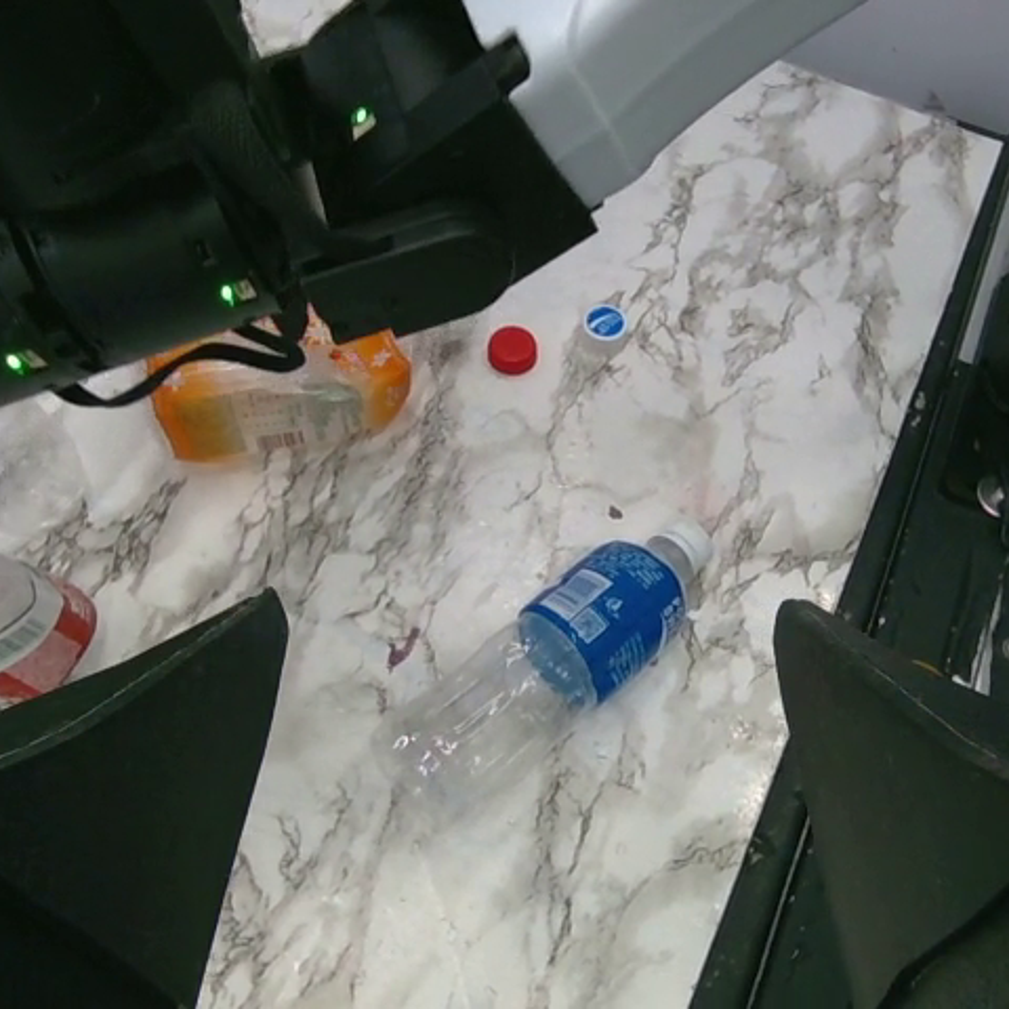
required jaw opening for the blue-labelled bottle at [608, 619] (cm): 5.9
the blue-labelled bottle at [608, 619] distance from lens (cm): 40.2
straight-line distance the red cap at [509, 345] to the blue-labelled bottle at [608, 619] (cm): 21.6
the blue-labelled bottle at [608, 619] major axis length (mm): 210
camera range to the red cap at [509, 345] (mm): 535
